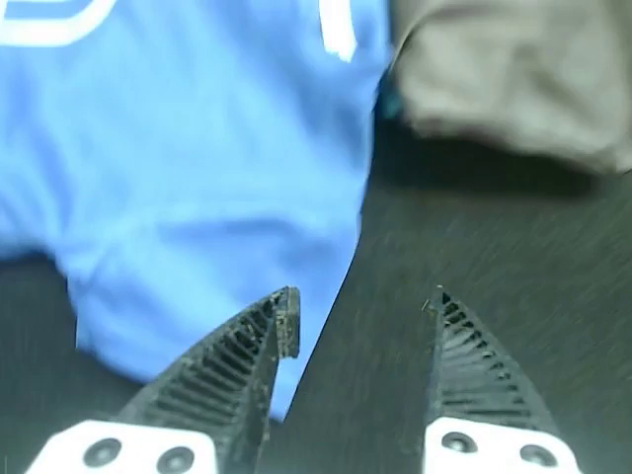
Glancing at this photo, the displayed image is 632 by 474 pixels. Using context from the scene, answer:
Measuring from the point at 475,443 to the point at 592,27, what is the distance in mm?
217

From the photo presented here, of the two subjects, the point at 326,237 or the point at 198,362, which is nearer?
the point at 198,362

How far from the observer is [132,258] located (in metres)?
0.206

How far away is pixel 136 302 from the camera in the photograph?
8.20 inches

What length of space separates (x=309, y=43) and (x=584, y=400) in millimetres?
250

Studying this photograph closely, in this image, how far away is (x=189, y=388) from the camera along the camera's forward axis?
0.091m

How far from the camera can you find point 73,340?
0.703ft

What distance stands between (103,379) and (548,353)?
0.784ft

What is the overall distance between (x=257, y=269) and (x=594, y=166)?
0.607ft

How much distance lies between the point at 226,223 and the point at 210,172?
0.026 meters

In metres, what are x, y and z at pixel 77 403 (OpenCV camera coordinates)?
(-0.112, 0.083, 0.217)

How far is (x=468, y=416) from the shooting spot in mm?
82

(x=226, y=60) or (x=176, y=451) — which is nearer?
(x=176, y=451)

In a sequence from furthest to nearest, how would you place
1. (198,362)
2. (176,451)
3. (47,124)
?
1. (47,124)
2. (198,362)
3. (176,451)

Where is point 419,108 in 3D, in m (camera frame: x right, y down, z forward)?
(0.046, -0.052, 0.191)

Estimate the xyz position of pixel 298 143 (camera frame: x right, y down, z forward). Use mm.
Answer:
(-6, -43, 223)

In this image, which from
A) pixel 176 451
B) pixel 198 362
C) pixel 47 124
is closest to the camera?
pixel 176 451

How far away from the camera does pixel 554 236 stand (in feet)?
0.834

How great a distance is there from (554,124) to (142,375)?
0.224m

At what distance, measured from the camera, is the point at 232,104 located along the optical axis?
0.710ft

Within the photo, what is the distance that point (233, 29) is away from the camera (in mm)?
210

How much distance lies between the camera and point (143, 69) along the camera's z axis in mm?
209
